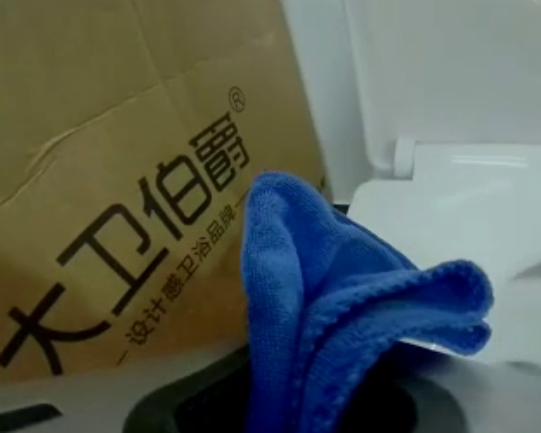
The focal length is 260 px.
From where the picture was taken, the folded blue cloth at 321,343 is about 0.08 meters away.
The surface at 276,21 sits 0.40 meters from the camera.
The folded blue cloth at 321,343 and the surface at 267,0 are 0.51 meters apart.
